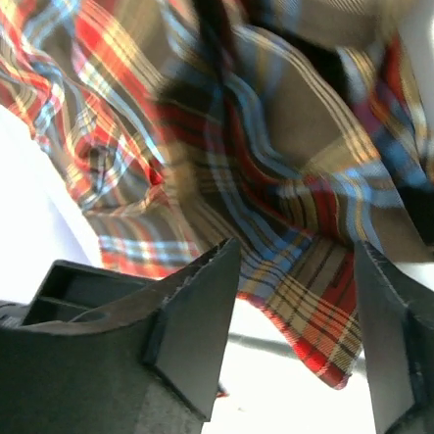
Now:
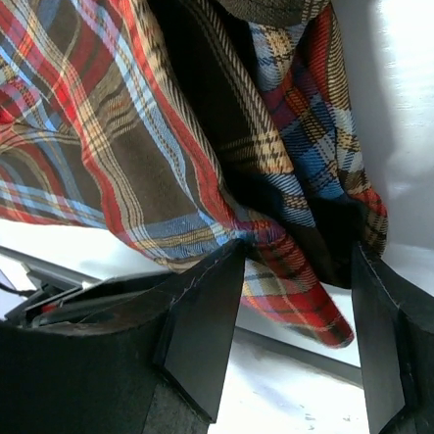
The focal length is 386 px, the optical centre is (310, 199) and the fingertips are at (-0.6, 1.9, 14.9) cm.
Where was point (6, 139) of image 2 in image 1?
[155, 197]
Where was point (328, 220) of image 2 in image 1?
[417, 208]
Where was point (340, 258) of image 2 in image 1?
out of view
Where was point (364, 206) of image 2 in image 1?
out of view
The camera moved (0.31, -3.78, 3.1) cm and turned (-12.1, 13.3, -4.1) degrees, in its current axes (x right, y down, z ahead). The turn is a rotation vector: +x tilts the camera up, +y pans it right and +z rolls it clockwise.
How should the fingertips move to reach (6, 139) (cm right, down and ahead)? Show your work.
Match in image 1: (155, 197)
Lens distortion: small
Corrected for the turn = (155, 197) rotated by (12.1, -13.3, 4.1) degrees = (35, 91)
Disparity in y = 91 − 139 = -48 px
Pixels from centre = 91 − 199 = -108 px
Depth = (focal length × move down − pixels from centre × move ahead) / disparity = (386 × (-3.78) − (-108) × 3.1) / (-48) = (-1459.08 − (-334.8)) / (-48) = -1124.28 / (-48) = 23.4 cm
Right of the camera ≈ -18.8 cm
Down from the camera ≈ -3.7 cm
Offset = (right, down, depth) − fingertips = (-18.8, -3.7, 23.4) − (-0.6, 1.9, 14.9) = (-18.2, -5.6, 8.5) cm
Between the fingers? no
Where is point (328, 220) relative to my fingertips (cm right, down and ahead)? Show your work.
Match in image 1: (417, 208)
Lens distortion: small
Corrected for the turn = (417, 208) rotated by (12.1, -13.3, 4.1) degrees = (327, 131)
Disparity in y = 131 − 220 = -89 px
Pixels from centre = 131 − 199 = -68 px
Depth = (focal length × move down − pixels from centre × move ahead) / disparity = (386 × (-3.78) − (-68) × 3.1) / (-89) = (-1459.08 − (-210.8)) / (-89) = -1248.28 / (-89) = 14.0 cm
Right of the camera = (x − centre x) × depth / focal length = (328 − 310) × 14.0 / 386 = 0.7 cm
Down from the camera = (y − centre y) × depth / focal length = (220 − 199) × 14.0 / 386 = 0.8 cm
Offset = (right, down, depth) − fingertips = (0.7, 0.8, 14.0) − (-0.6, 1.9, 14.9) = (1.3, -1.1, -0.9) cm
Between the fingers? maybe
